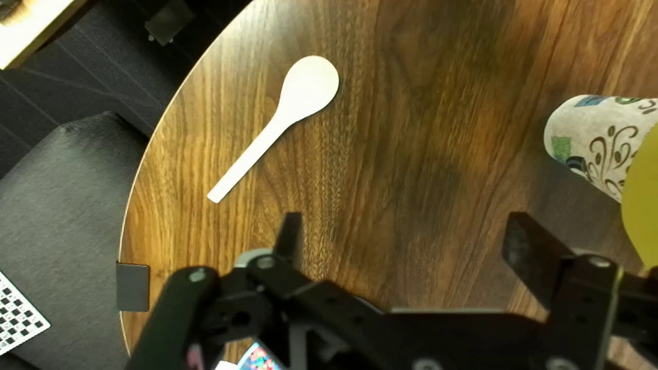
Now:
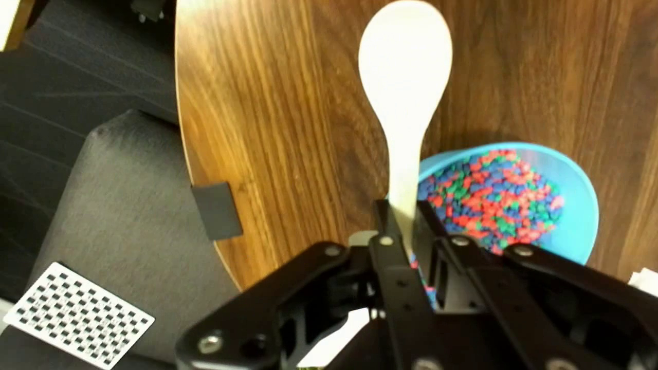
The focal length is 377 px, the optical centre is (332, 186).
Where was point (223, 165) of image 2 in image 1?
[150, 252]
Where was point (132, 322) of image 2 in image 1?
[25, 323]
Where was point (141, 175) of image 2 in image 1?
[93, 182]
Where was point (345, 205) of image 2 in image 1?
hidden
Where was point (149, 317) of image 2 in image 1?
[46, 322]
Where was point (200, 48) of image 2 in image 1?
[161, 165]
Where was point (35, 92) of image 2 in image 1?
[20, 66]
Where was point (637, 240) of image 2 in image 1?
out of view
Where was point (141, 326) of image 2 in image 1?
[34, 328]
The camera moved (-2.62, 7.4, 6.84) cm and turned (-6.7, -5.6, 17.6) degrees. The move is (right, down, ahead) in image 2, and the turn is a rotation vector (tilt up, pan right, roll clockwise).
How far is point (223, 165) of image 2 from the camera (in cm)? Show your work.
In image 1: (150, 252)
Lens distortion: small
Corrected for the turn = (150, 252) rotated by (6.7, 5.6, -17.6) degrees = (216, 250)
Parallax in y = 250 − 165 = 85 px
Pixels from centre = 250 − 186 = 64 px
Depth = (focal length × move down − pixels from centre × move ahead) / parallax = (377 × 7.4 − 64 × 6.84) / 85 = (2789.8 − 437.76) / 85 = 2352.04 / 85 = 27.7 cm
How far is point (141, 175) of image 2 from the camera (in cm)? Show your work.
In image 1: (93, 182)
Lens distortion: small
Corrected for the turn = (93, 182) rotated by (6.7, 5.6, -17.6) degrees = (145, 203)
Parallax in y = 203 − 175 = 28 px
Pixels from centre = 203 − 186 = 17 px
Depth = (focal length × move down − pixels from centre × move ahead) / parallax = (377 × 7.4 − 17 × 6.84) / 28 = (2789.8 − 116.28) / 28 = 2673.52 / 28 = 95.5 cm
